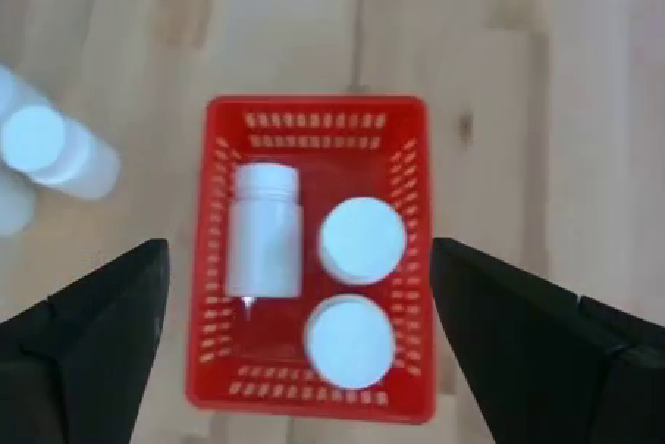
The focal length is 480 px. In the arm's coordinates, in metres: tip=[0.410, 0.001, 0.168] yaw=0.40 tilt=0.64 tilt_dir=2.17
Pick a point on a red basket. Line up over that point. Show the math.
Red basket: at (351, 140)
Where the gripper would land: (330, 293)
Error right in the picture ~ 0.015 m
Error up in the picture ~ 0.087 m
Picture right, in the arm's axes = (cos(yaw), sin(yaw)) = (cos(0.40), sin(0.40)) = (0.921, 0.389)
Picture up, in the arm's axes = (-sin(yaw), cos(yaw)) = (-0.389, 0.921)
Move = error right * picture right + error up * picture up = 0.015 * (0.921, 0.389) + 0.087 * (-0.389, 0.921) = (-0.020, 0.086) m
Target = tip + move = (0.410, 0.001) + (-0.020, 0.086) = (0.390, 0.087) m
Length of the move = sqrt((-0.020)**2 + 0.086**2) = 0.088 m
Lined up already (within 0.02 m)? 0.088 >= 0.02, so no
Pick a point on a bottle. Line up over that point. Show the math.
Bottle: at (49, 147)
Where the gripper would land: (330, 293)
Error right in the picture ~ -0.138 m
Error up in the picture ~ 0.069 m
Picture right, in the arm's axes = (cos(yaw), sin(yaw)) = (cos(0.40), sin(0.40)) = (0.921, 0.389)
Picture up, in the arm's axes = (-sin(yaw), cos(yaw)) = (-0.389, 0.921)
Move = error right * picture right + error up * picture up = -0.138 * (0.921, 0.389) + 0.069 * (-0.389, 0.921) = (-0.154, 0.010) m
Target = tip + move = (0.410, 0.001) + (-0.154, 0.010) = (0.256, 0.011) m
Length of the move = sqrt((-0.154)**2 + 0.010**2) = 0.154 m
Lined up already (within 0.02 m)? 0.154 >= 0.02, so no
